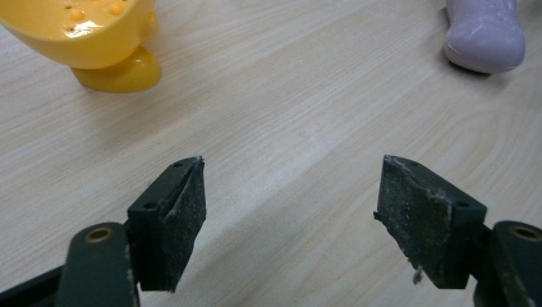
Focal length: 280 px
distance from camera to the spot at (309, 269) in cm? No need to be exact. Tell me briefly. Roughly 13 centimetres from the viewpoint.
Which sits closer to the camera, the spot at (533, 140) or the spot at (37, 108), in this frame? Tell me briefly. It looks like the spot at (37, 108) is nearer.
What's the depth of the spot at (414, 53) in this frame in cm? No need to be exact. Tell me briefly. Its depth is about 22 centimetres.
